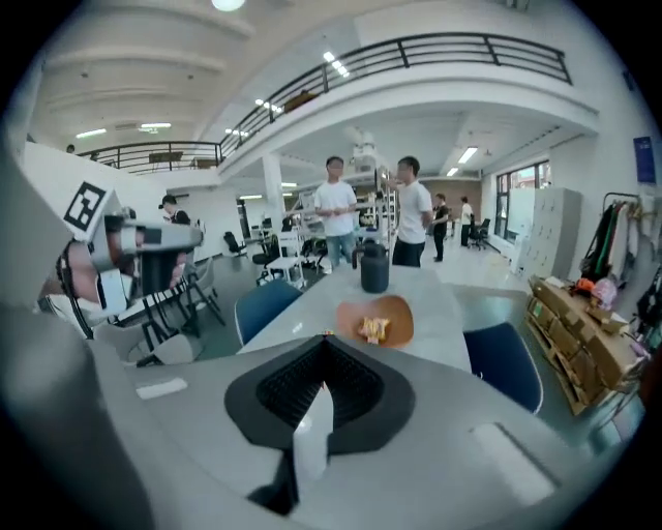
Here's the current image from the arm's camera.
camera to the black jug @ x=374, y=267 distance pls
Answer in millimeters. 676 mm
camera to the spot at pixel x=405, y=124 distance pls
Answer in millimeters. 2103 mm
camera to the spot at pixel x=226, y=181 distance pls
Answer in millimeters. 4001 mm
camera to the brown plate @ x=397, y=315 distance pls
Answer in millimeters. 489 mm
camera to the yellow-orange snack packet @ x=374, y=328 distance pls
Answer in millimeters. 458 mm
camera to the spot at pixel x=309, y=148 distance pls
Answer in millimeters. 3279 mm
